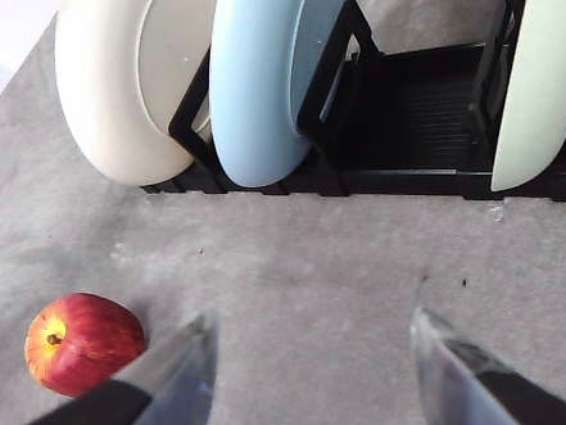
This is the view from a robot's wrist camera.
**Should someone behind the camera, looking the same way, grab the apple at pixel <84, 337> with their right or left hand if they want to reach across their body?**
right

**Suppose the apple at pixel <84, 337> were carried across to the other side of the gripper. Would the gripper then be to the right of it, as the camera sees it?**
no

